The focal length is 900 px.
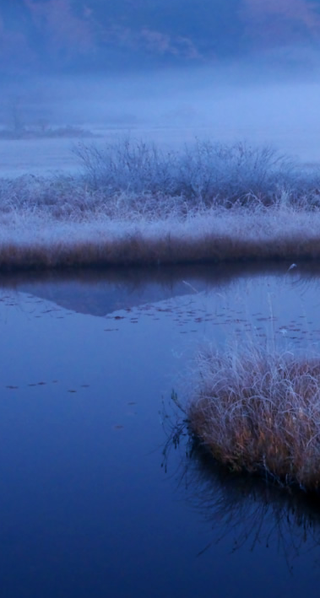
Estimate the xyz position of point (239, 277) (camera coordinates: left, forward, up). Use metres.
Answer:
(-1.27, 14.52, 0.35)

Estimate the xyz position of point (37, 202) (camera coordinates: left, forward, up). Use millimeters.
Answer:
(3207, 23441, 2544)

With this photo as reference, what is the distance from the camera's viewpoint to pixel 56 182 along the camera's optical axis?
26.4 m

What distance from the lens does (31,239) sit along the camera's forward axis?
1609 cm

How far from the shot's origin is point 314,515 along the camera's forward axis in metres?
6.01

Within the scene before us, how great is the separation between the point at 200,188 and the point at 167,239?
6405mm

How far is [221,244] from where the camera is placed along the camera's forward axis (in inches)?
628

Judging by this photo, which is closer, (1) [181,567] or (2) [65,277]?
(1) [181,567]

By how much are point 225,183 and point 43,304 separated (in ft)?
33.7

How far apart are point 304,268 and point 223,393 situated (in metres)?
8.20

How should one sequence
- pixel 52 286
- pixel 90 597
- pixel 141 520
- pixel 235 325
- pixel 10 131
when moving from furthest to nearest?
pixel 10 131 → pixel 52 286 → pixel 235 325 → pixel 141 520 → pixel 90 597

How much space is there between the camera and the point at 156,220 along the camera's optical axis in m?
18.4

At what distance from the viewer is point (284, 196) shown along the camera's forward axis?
767 inches

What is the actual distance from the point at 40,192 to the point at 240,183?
218 inches

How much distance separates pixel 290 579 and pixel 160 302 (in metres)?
7.80

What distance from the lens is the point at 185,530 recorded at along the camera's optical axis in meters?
5.90

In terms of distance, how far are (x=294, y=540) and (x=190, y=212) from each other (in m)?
13.2

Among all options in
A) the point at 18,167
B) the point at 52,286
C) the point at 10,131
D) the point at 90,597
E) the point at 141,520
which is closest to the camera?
the point at 90,597

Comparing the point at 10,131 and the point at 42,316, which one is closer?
the point at 42,316

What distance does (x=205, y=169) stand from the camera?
22.6 m

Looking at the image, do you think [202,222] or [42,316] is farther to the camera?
[202,222]

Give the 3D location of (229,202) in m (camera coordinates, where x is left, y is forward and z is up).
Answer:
(-1.67, 22.00, 2.34)

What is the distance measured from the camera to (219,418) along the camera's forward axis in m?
7.03
